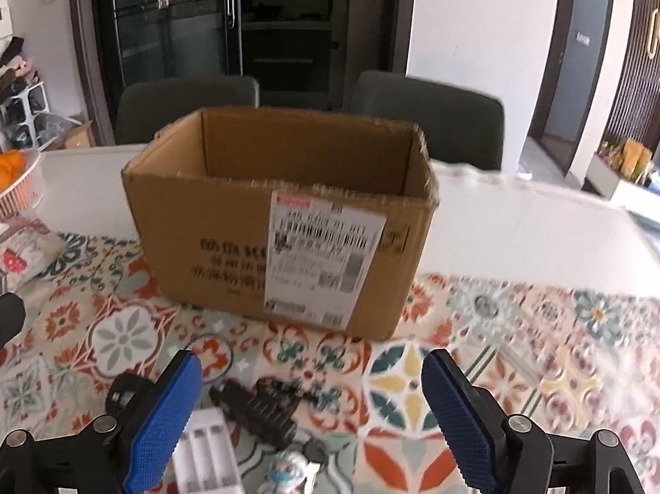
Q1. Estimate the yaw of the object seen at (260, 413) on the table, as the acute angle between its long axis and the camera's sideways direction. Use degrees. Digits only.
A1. 29

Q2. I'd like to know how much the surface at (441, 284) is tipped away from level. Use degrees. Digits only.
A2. 0

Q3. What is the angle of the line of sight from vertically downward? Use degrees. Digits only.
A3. 49

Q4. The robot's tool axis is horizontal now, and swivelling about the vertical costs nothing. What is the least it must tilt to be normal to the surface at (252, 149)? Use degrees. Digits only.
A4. 3

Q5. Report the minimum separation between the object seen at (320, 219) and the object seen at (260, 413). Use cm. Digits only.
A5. 7.4

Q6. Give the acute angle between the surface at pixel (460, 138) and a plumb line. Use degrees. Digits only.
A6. 25

